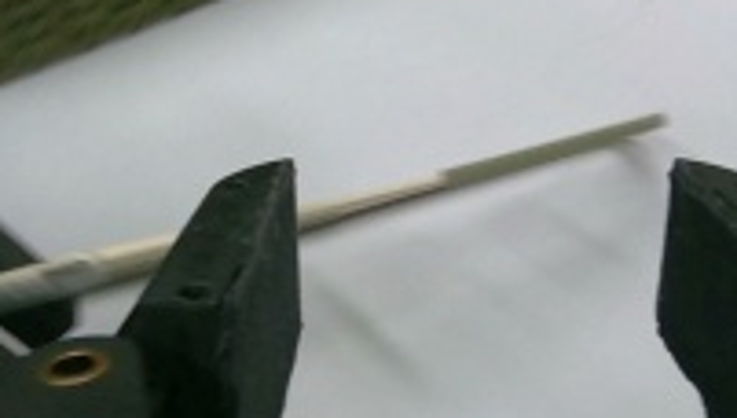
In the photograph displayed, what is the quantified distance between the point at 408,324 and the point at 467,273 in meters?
0.031

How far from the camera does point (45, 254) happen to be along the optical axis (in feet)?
1.028

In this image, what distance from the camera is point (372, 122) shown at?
1.173 ft

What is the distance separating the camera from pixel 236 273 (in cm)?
7.8

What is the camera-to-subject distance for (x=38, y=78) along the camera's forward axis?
40.9 cm

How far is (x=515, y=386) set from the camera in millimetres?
252

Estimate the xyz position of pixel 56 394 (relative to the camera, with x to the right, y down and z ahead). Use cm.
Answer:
(-2.5, 1.5, 6.6)

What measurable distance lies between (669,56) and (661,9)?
0.046 meters

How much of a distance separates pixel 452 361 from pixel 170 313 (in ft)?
0.650

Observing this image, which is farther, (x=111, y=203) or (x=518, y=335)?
(x=111, y=203)

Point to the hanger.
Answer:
(500, 163)

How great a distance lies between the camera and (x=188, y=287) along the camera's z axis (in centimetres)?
7.6

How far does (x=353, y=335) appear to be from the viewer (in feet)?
0.894

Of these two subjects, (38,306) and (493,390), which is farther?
(493,390)

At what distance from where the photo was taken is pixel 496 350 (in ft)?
0.860

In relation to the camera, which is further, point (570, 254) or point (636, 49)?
point (636, 49)

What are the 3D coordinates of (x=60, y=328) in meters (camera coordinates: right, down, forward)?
(-0.082, 0.032, 0.219)

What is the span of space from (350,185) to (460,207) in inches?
1.85
